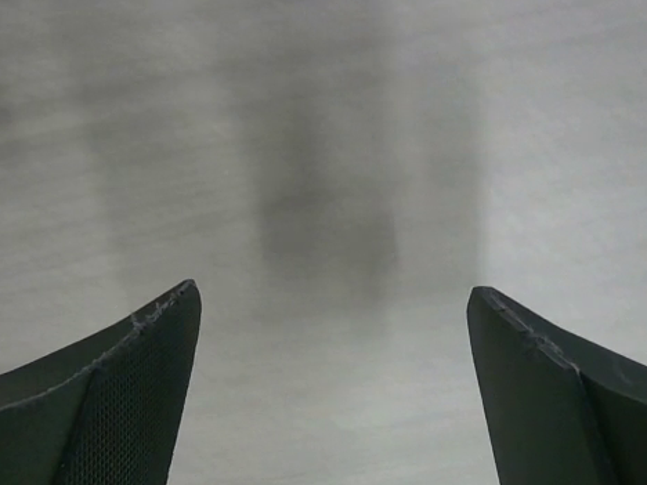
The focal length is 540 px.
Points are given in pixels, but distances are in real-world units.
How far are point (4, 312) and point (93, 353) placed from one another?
0.404 ft

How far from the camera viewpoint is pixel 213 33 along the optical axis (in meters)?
0.176

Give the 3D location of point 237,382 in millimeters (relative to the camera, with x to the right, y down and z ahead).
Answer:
(-32, 52, 203)

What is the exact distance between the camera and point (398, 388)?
203 millimetres

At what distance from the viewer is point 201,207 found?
0.189 m

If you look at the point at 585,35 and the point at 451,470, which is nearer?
the point at 585,35

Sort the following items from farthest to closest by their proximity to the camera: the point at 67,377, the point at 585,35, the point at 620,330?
1. the point at 620,330
2. the point at 585,35
3. the point at 67,377

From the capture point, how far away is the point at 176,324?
129 mm

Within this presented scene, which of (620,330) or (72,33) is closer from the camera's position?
(72,33)

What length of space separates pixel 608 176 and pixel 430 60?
75mm

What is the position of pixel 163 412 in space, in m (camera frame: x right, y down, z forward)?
(-0.034, 0.037, 0.120)

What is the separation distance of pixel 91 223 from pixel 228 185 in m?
0.049

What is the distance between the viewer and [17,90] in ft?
0.592

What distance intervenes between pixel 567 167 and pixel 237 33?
0.396ft

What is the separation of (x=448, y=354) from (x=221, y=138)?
112 mm

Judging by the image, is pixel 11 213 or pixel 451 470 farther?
pixel 451 470

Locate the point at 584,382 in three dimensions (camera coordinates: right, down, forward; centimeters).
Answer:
(3.9, 2.1, 8.0)

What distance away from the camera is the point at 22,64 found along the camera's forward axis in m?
0.179

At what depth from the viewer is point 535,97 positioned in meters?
0.179

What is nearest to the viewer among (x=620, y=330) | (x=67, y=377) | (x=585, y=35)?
(x=67, y=377)

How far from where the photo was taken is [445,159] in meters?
0.184

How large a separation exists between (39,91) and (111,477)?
138 mm

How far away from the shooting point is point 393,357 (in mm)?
201
